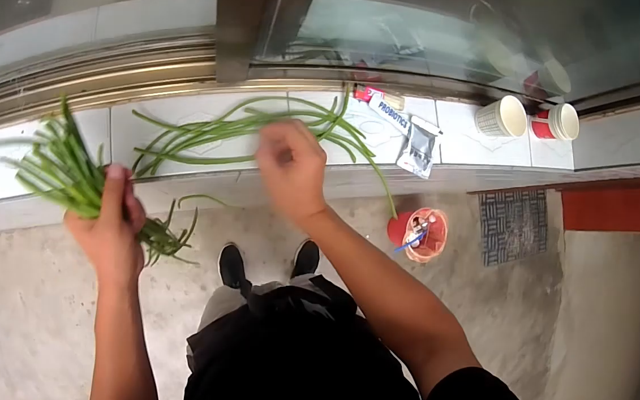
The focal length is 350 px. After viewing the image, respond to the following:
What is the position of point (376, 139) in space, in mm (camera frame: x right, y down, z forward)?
(87, -92, 524)

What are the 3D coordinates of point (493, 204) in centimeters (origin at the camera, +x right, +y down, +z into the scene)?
(103.8, 0.5, 190.1)

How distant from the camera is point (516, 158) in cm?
62.9

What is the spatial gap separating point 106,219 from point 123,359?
0.527 feet

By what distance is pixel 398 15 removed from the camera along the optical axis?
55.6 cm

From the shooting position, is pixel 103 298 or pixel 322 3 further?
pixel 322 3

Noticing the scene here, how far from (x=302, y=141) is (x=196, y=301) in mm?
1205

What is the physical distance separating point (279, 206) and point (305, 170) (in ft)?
0.193

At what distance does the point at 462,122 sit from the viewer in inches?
22.82

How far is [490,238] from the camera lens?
6.198ft

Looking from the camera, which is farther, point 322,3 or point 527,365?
point 527,365

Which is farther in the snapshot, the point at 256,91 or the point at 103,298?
the point at 256,91

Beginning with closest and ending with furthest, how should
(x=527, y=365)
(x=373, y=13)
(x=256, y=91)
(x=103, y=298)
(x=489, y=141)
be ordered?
(x=103, y=298) → (x=256, y=91) → (x=373, y=13) → (x=489, y=141) → (x=527, y=365)

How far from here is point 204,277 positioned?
4.752 ft

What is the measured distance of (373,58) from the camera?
522mm

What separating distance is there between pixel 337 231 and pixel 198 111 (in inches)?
9.78

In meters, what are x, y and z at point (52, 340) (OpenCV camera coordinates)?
(-1.285, 0.661, 1.220)

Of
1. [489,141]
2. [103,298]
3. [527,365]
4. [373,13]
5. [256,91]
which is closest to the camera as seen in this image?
[103,298]

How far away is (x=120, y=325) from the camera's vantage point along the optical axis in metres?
0.310

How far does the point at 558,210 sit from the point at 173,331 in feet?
8.329

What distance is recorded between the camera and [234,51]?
358mm

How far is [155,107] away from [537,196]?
2.293 m

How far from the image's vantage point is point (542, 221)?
6.636 feet
